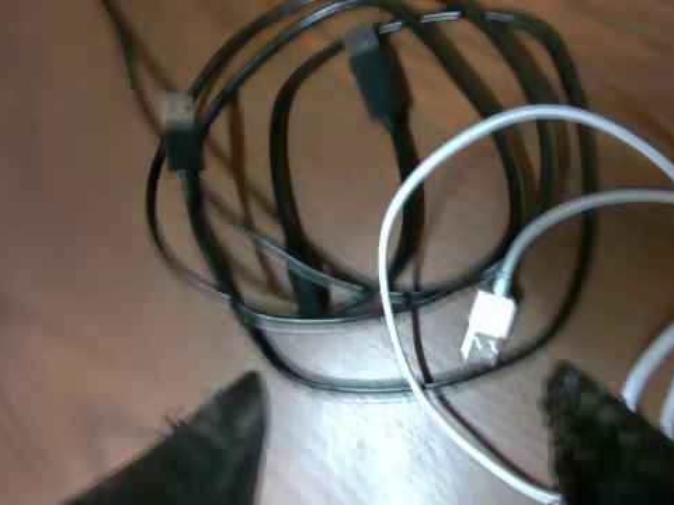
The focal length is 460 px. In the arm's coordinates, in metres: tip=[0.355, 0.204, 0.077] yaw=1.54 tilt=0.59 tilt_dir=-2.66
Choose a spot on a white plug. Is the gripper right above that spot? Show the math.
White plug: pixel (493, 310)
Spot straight below the gripper: (465, 357)
Error right in the picture: about 0.011 m
Error up in the picture: about 0.019 m
Picture right, in the arm's axes = (cos(yaw), sin(yaw)) = (cos(1.54), sin(1.54)) = (0.031, 1.000)
Picture up, in the arm's axes = (-sin(yaw), cos(yaw)) = (-1.000, 0.031)
Move = error right * picture right + error up * picture up = 0.011 * (0.031, 1.000) + 0.019 * (-1.000, 0.031) = (-0.019, 0.012) m
New position = tip + move = (0.355, 0.204) + (-0.019, 0.012) = (0.336, 0.216) m
Length of the move = sqrt((-0.019)^2 + 0.012^2) = 0.022 m
Lined up (within 0.02 m)? 0.022 >= 0.02, so no
